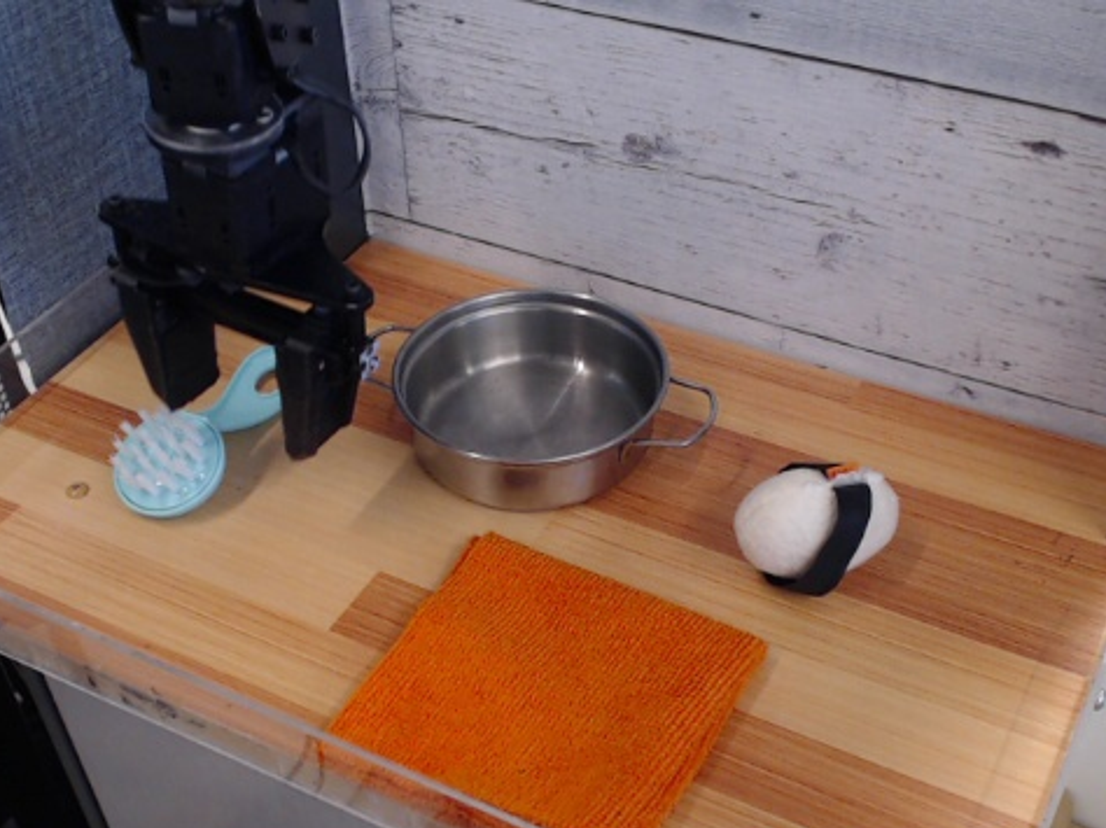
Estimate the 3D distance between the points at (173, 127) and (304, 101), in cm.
4.2
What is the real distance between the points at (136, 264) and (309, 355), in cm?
7.5
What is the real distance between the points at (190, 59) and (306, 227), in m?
0.072
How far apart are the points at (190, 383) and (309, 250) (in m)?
0.079
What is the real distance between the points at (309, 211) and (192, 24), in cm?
7.7
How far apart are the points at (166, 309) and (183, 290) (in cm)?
1.2
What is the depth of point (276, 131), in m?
0.411
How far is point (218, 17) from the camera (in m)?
0.384
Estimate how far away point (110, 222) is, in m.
0.457
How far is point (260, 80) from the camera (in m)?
0.406
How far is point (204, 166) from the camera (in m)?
0.413
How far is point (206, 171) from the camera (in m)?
0.414
